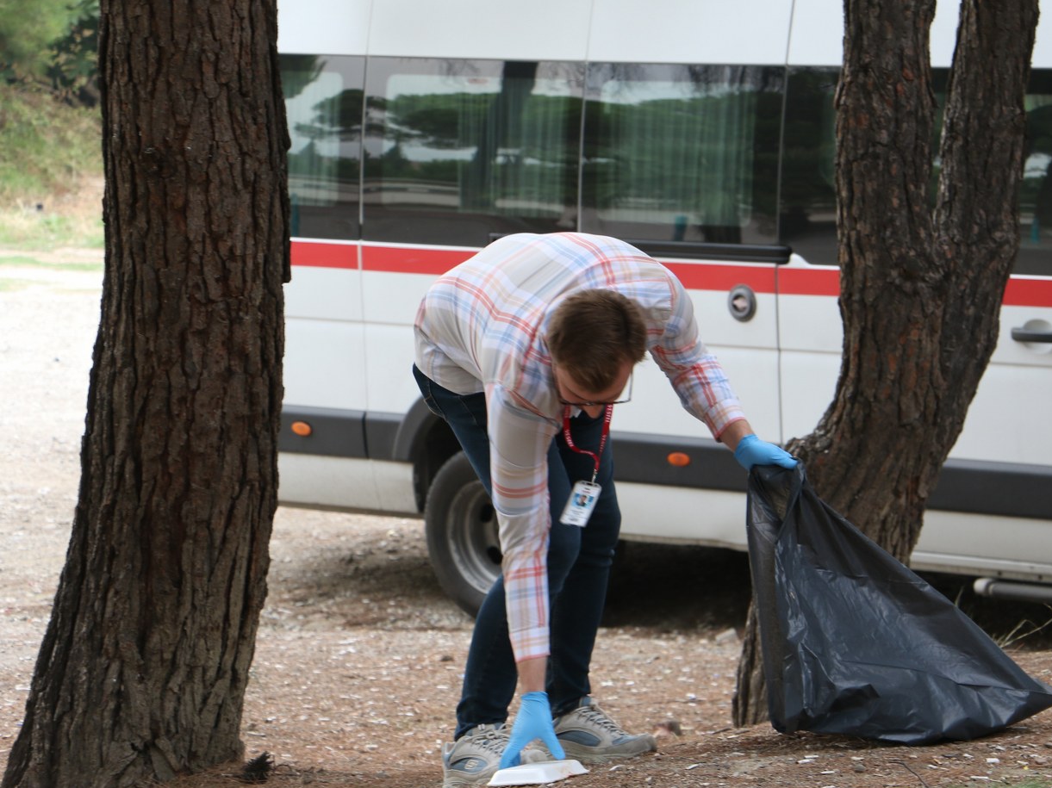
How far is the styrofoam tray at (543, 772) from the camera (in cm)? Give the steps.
Edge pixels: (488, 782), (587, 770)
True span ≈ 23.0 cm
Span in pixels = √((587 − 488)² + (782 − 770)²) = 100 px
Focal length ≈ 3100 px
Depth = focal length × true span ÷ span in pixels = 3100 × 23.0 ÷ 100 = 713.0 cm
